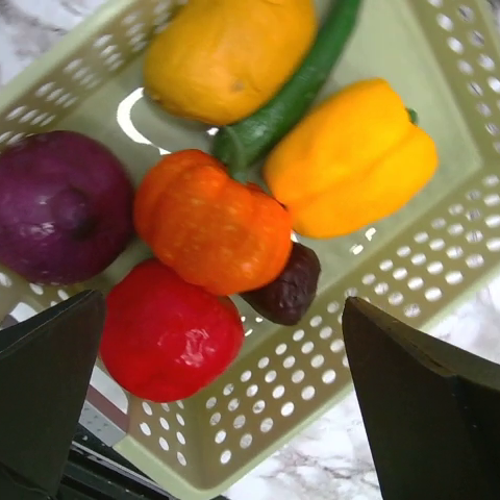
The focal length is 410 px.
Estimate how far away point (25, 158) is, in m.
0.182
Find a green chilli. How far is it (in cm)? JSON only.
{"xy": [292, 94], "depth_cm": 21.7}
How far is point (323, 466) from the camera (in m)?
0.339
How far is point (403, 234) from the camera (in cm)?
28.0
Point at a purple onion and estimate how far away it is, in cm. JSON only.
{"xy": [55, 203], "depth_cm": 18.2}
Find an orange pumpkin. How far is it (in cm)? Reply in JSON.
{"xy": [211, 221], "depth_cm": 17.8}
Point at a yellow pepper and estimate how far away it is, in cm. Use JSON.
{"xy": [351, 156], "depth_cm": 19.7}
